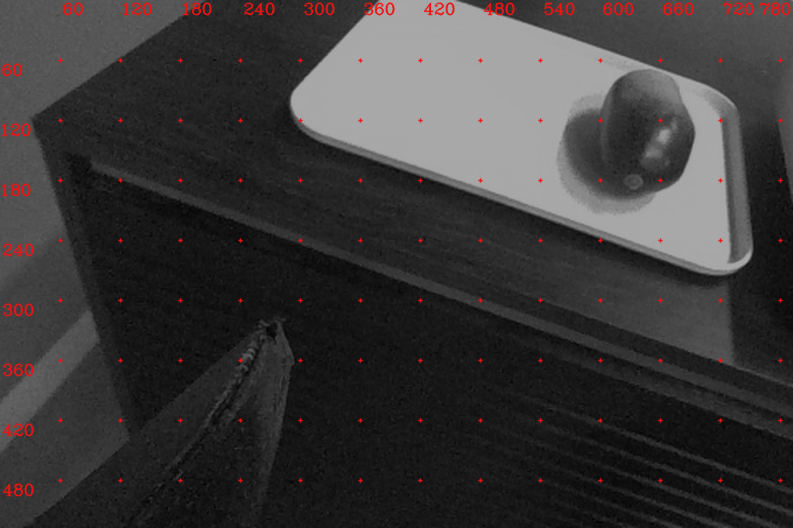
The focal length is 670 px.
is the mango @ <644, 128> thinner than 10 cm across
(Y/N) Y
